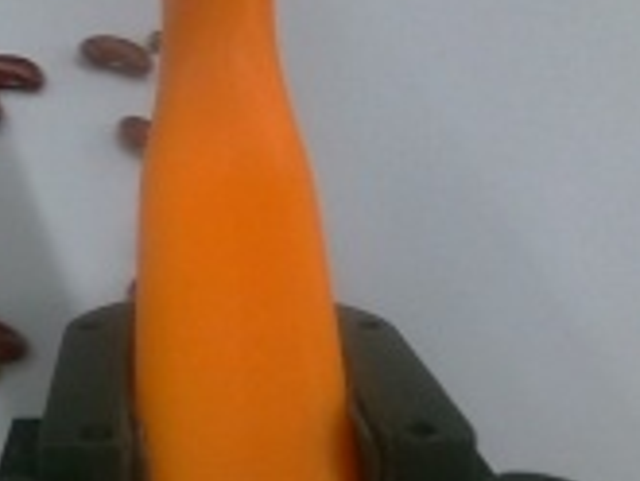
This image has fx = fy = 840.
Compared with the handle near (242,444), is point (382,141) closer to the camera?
No.
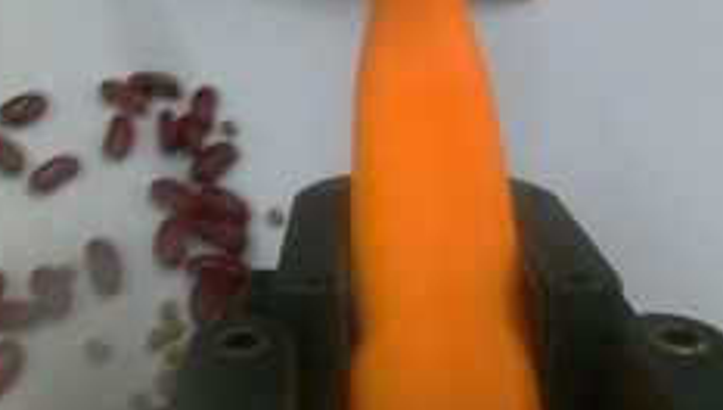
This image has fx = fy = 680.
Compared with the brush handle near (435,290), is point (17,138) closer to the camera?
No.
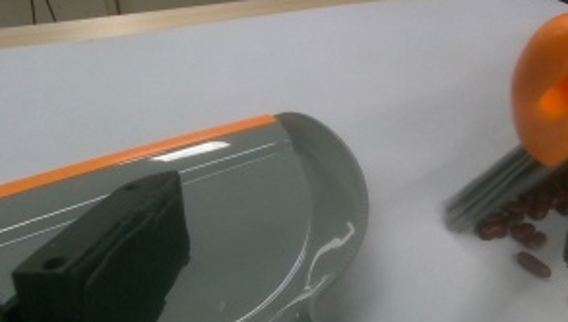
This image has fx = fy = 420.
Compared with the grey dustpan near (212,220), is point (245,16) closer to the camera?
No.
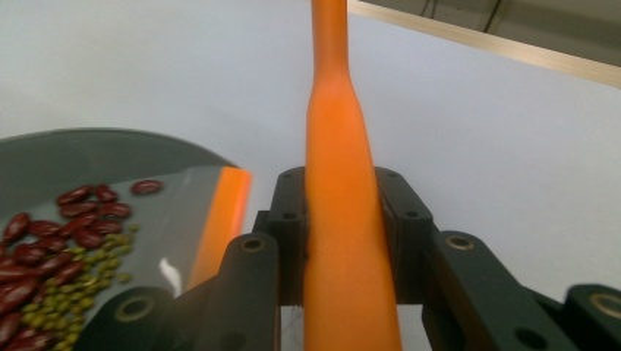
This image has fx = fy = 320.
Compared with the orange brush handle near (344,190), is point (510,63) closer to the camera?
No.
